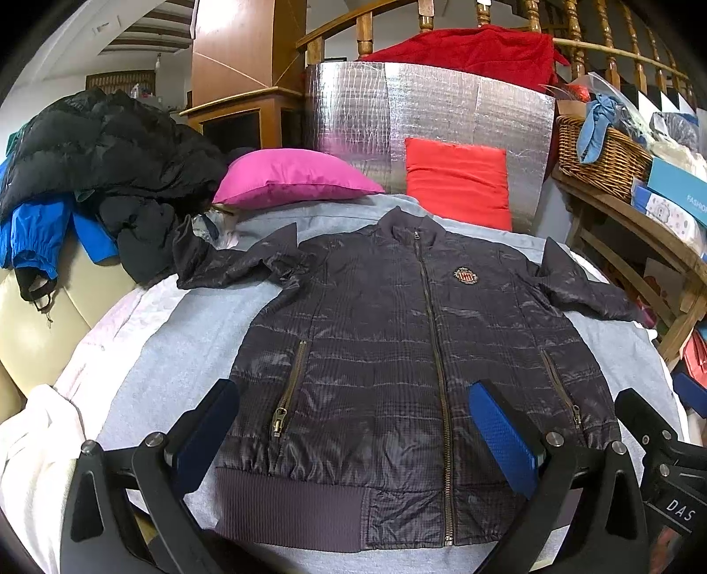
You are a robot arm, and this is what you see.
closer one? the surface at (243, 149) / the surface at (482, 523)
surface at (482, 523)
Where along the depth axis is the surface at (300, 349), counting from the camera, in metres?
0.327
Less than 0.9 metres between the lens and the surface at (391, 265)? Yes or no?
yes
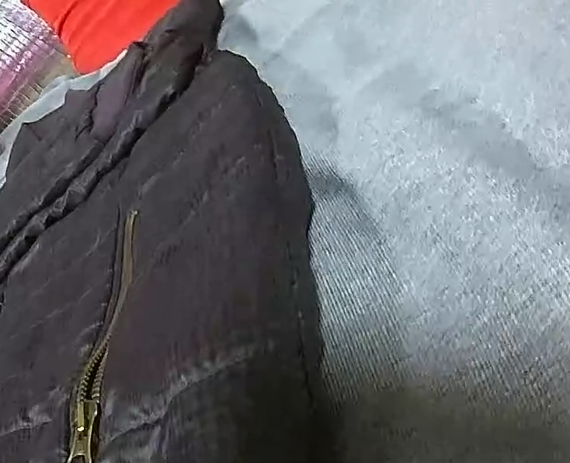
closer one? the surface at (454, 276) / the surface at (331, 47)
surface at (454, 276)
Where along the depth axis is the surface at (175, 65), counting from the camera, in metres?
0.290
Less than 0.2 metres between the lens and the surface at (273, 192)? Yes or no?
yes
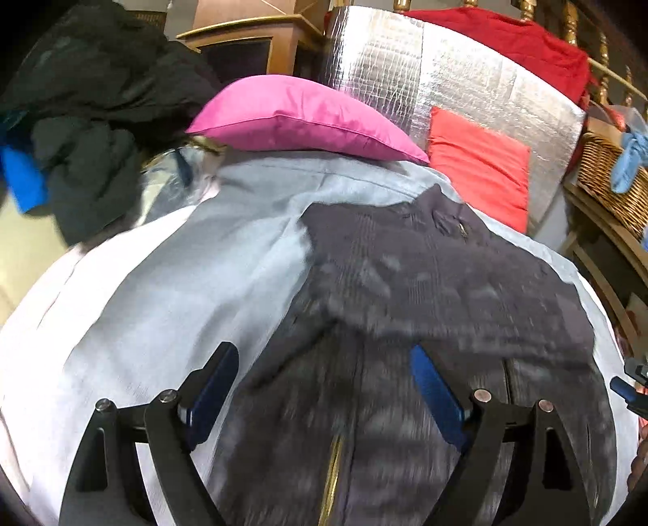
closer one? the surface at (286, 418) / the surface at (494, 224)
surface at (286, 418)
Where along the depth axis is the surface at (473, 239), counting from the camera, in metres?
0.369
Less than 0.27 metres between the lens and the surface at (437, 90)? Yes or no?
no
